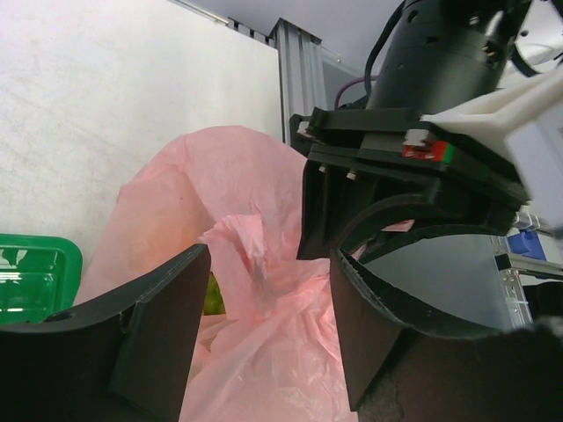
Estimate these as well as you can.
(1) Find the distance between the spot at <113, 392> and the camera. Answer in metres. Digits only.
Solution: 0.068
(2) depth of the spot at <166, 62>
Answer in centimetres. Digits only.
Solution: 45.3
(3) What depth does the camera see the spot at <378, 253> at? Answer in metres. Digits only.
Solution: 0.189
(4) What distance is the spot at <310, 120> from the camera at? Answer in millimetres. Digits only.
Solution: 186
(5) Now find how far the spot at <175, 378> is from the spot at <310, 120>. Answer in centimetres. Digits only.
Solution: 13.8
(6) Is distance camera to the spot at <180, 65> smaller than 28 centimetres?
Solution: no
